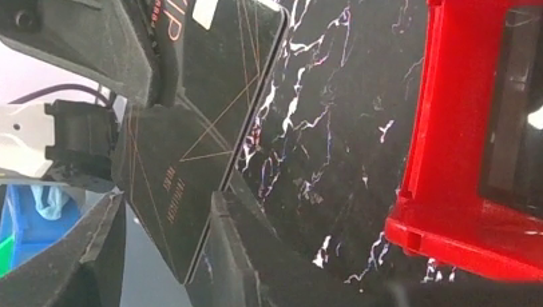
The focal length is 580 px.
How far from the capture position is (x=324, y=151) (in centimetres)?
42.3

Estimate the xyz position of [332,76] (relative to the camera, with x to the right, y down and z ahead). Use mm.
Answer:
(41, -54, 419)

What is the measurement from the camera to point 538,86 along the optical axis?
0.280m

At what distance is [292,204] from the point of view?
451 mm

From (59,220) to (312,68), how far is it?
638 millimetres

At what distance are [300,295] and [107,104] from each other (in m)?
0.590

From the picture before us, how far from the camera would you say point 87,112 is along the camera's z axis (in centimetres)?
56.4

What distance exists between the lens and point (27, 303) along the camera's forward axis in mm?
72

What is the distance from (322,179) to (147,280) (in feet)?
1.141

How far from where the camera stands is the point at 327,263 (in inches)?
16.30

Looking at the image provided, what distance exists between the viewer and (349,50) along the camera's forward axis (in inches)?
15.89

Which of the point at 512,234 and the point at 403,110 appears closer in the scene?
the point at 512,234

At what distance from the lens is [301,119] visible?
447mm

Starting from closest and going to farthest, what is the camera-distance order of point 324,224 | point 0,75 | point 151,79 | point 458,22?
point 151,79
point 458,22
point 324,224
point 0,75

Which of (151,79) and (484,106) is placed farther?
(484,106)

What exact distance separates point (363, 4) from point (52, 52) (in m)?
0.254

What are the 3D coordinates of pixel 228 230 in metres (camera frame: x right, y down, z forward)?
(-0.009, 0.015, 0.117)

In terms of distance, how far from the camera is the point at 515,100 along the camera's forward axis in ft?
0.947

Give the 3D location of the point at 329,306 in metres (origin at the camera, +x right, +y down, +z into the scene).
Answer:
(0.007, 0.019, 0.075)

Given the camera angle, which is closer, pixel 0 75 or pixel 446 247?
pixel 446 247

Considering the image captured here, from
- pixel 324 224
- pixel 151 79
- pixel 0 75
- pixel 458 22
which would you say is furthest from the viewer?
pixel 0 75

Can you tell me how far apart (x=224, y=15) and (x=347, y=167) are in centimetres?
26.9

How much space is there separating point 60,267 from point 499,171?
249mm
